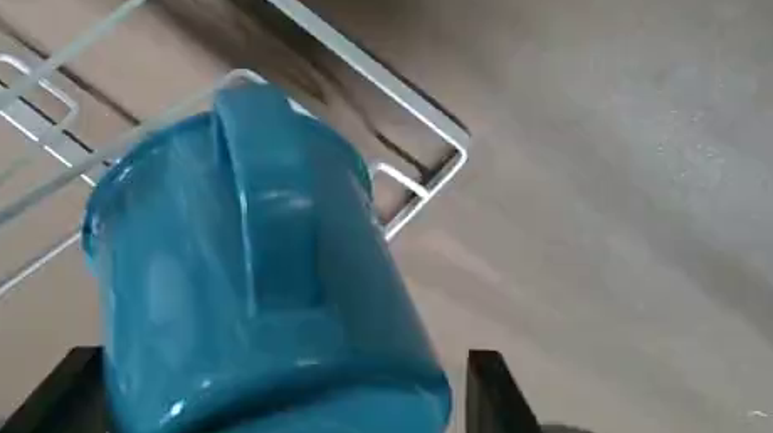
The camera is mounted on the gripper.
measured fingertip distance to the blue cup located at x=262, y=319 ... 49 mm
